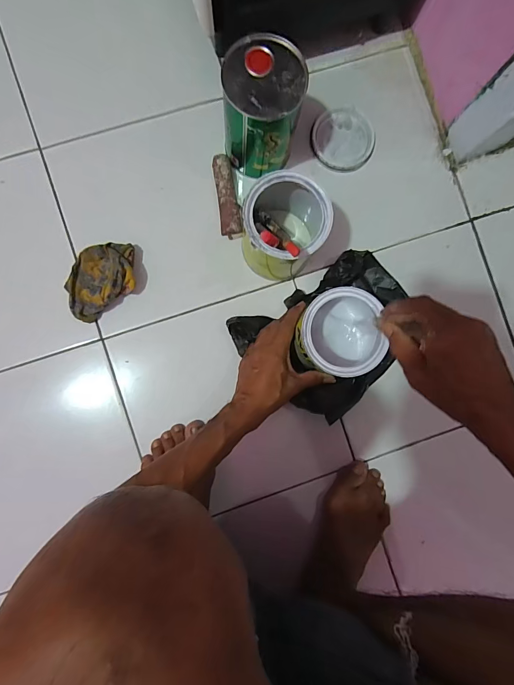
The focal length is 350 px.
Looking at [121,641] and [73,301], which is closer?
[121,641]

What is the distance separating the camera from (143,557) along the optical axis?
12.0 centimetres

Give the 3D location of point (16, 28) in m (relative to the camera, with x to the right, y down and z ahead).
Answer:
(-0.330, -0.432, 0.486)

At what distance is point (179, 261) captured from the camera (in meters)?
0.592

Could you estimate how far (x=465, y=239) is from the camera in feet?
1.803

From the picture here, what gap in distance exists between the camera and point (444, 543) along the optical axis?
516 millimetres

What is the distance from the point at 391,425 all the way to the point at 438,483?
0.381ft

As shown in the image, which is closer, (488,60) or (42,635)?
(42,635)

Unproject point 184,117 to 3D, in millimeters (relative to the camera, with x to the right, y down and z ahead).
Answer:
(-105, -328, 515)

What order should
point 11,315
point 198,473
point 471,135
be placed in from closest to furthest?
point 198,473
point 471,135
point 11,315

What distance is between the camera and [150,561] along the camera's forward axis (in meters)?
0.119

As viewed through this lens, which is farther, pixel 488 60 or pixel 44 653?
pixel 488 60

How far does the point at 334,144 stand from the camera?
1.788 feet

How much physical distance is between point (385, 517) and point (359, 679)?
276 millimetres

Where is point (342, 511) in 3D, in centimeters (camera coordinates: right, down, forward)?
(11.9, 23.6, 49.3)

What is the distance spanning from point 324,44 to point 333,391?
1.714 feet

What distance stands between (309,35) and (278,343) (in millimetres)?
466

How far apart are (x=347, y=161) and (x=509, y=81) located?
0.208 metres

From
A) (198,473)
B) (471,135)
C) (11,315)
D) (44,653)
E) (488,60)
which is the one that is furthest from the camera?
(11,315)

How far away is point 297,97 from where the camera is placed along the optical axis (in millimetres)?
407

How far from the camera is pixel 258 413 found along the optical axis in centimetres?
43.0

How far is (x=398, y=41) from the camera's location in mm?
560

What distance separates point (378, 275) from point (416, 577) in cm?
44.8
